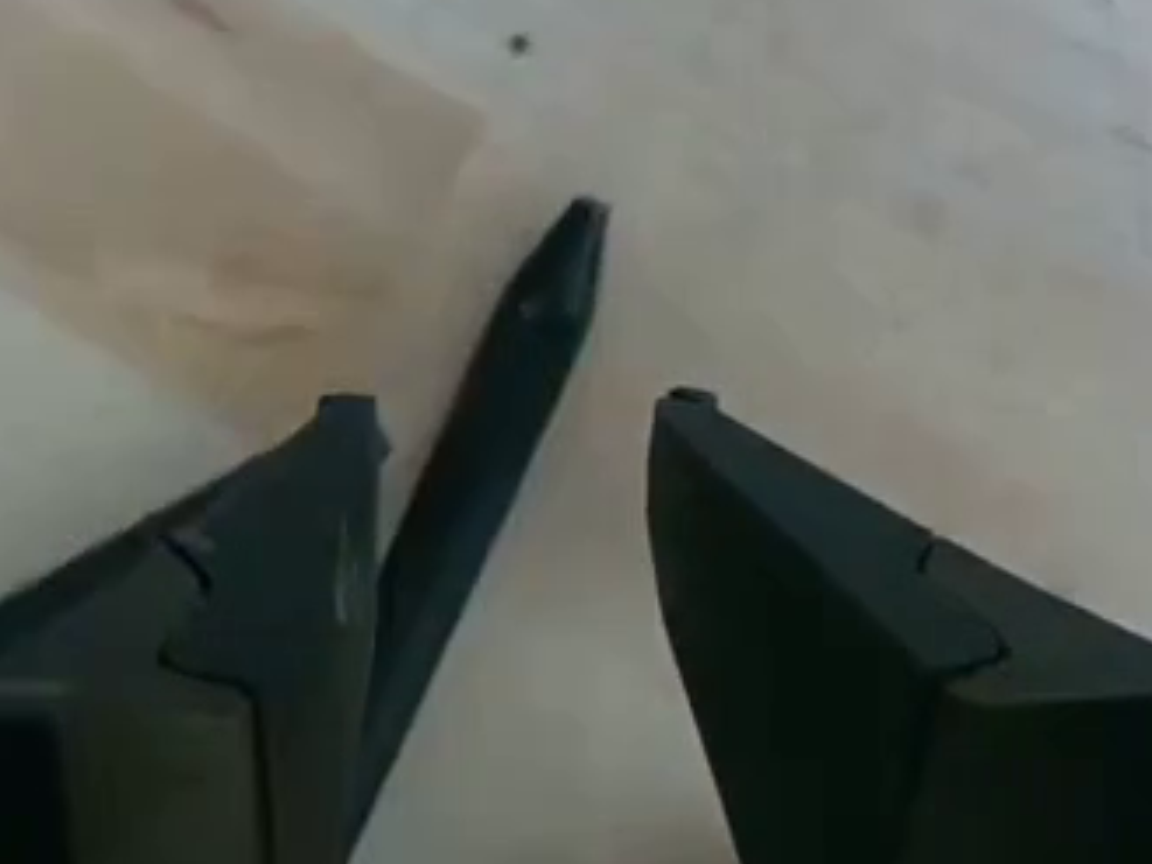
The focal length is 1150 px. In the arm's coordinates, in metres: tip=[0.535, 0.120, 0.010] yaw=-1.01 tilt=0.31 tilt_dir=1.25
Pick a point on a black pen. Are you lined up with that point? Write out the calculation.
Black pen: at (509, 355)
Where the gripper would land: (545, 433)
Error right in the image ≈ -0.004 m
Error up in the image ≈ 0.008 m
Image right, in the arm's axes = (cos(yaw), sin(yaw)) = (cos(-1.01), sin(-1.01)) = (0.532, -0.847)
Image up, in the arm's axes = (-sin(yaw), cos(yaw)) = (0.847, 0.532)
Move = error right × image right + error up × image up = -0.004 × (0.532, -0.847) + 0.008 × (0.847, 0.532) = (0.005, 0.008) m
Target = tip + move = (0.535, 0.120) + (0.005, 0.008) = (0.540, 0.128) m
Length of the move = √(0.005² + 0.008²) = 0.009 m
Lined up (within 0.02 m)? 0.009 < 0.02, so yes
